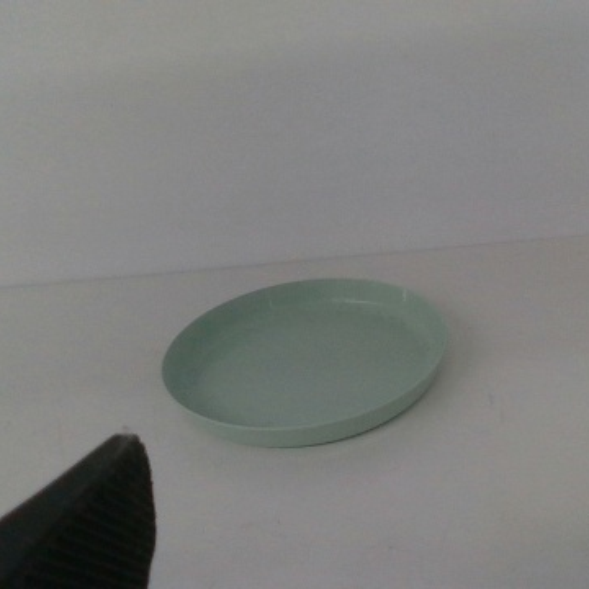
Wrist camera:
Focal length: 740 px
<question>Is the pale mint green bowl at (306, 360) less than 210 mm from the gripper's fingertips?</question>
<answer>no</answer>
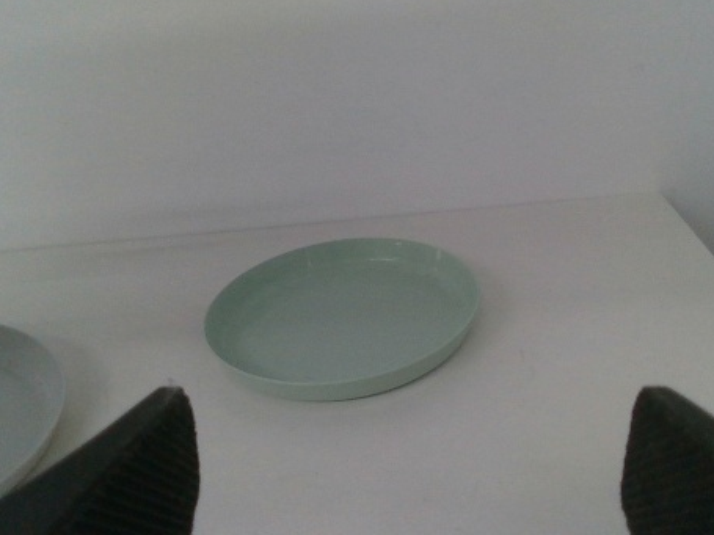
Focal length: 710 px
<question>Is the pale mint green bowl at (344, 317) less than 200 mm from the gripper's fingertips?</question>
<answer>no</answer>
